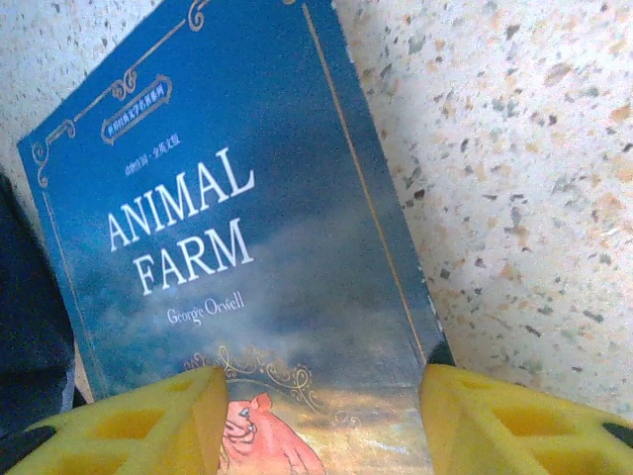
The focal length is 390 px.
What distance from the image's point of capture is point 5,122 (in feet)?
0.700

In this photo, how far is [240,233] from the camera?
11.2cm

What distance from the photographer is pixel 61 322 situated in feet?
0.689

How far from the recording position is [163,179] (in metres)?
0.125

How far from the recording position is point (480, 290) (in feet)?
0.297

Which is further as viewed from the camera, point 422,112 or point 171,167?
point 171,167

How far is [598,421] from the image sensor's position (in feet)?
0.207

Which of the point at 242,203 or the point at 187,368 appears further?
the point at 187,368

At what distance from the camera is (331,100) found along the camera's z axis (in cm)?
9.2

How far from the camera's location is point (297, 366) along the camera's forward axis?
4.36 inches

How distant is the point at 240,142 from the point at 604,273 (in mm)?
91

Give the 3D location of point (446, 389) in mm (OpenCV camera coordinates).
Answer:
(26, 29, 77)

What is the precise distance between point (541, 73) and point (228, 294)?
9.6 centimetres

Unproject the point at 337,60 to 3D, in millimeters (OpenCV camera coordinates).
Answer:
(5, -42, 90)

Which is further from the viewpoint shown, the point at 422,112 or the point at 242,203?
the point at 242,203

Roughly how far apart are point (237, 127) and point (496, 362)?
9.0cm

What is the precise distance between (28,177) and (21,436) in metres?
0.151
